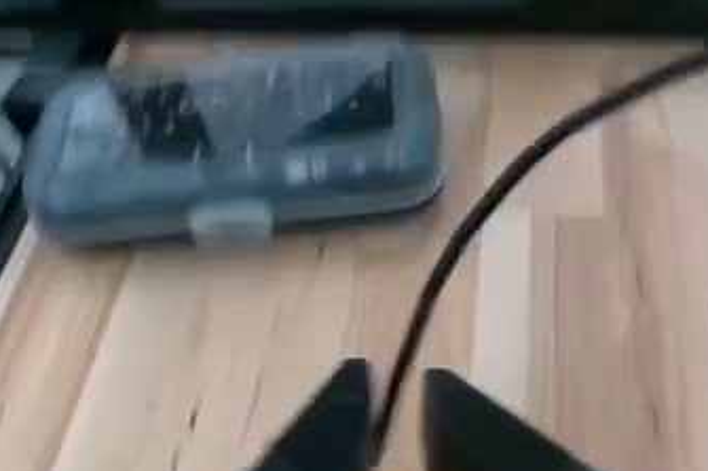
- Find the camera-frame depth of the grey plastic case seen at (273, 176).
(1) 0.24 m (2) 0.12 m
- (1) 0.24 m
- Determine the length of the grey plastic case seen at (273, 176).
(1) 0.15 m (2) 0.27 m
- (1) 0.15 m
